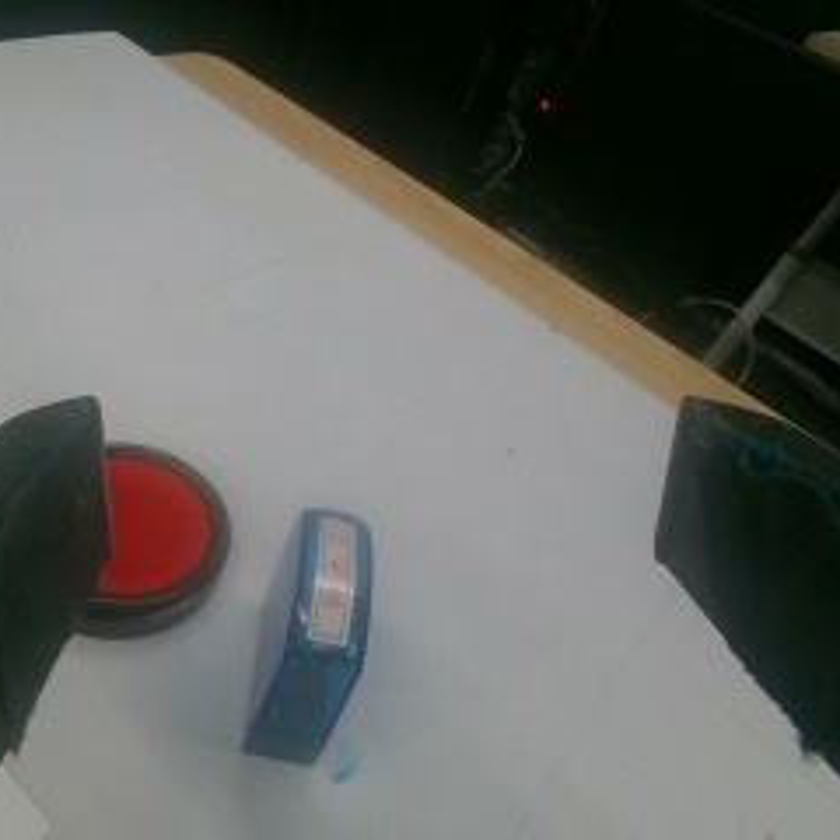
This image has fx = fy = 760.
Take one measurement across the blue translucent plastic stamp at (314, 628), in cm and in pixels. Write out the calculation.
Real size ≈ 6.9 cm
Endpoints: (295, 761), (332, 512)
Size in pixels = √((332 − 295)² + (761 − 512)²) = 252 px
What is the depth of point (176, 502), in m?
0.252
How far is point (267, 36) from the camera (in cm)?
131.0
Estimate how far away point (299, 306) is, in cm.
37.2
